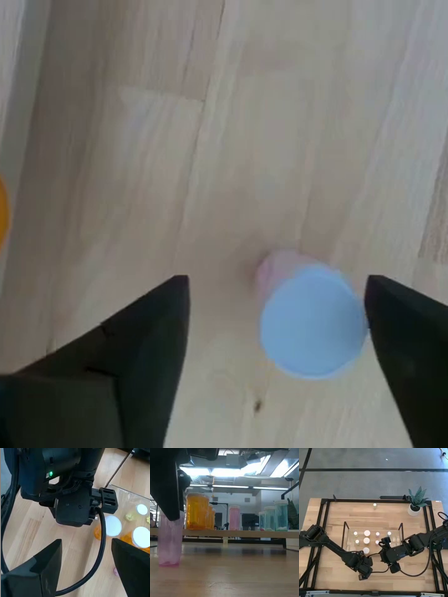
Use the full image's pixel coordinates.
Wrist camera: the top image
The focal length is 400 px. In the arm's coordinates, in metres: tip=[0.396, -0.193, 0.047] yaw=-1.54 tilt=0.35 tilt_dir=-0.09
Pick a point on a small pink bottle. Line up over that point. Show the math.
Small pink bottle: pixel (310, 320)
Spot straight below the gripper: (276, 298)
Error right in the image ~ 0.006 m
Error up in the image ~ -0.003 m
Image right, in the arm's axes = (cos(yaw), sin(yaw)) = (cos(-1.54), sin(-1.54)) = (0.031, -1.000)
Image up, in the arm's axes = (-sin(yaw), cos(yaw)) = (1.000, 0.031)
Move = error right * image right + error up * image up = 0.006 * (0.031, -1.000) + (-0.003) * (1.000, 0.031) = (-0.003, -0.006) m
New position = tip + move = (0.396, -0.193) + (-0.003, -0.006) = (0.393, -0.199) m
Length of the move = sqrt((-0.003)**2 + (-0.006)**2) = 0.007 m
Lined up already (within 0.02 m)? 0.007 < 0.02, so yes
